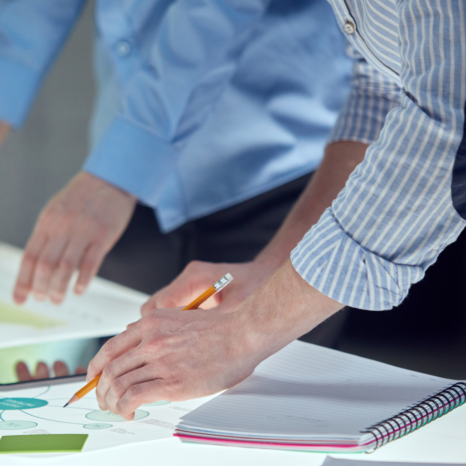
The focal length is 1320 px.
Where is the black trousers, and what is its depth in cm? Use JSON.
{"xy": [206, 243], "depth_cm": 142.6}
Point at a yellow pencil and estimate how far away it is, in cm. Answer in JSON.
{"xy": [188, 307], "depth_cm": 98.7}
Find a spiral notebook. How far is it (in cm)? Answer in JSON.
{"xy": [322, 404], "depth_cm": 92.2}
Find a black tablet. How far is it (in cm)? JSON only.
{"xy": [24, 363], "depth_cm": 105.9}
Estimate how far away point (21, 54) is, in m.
1.494
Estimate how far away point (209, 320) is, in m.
0.939
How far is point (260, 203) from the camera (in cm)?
139.8
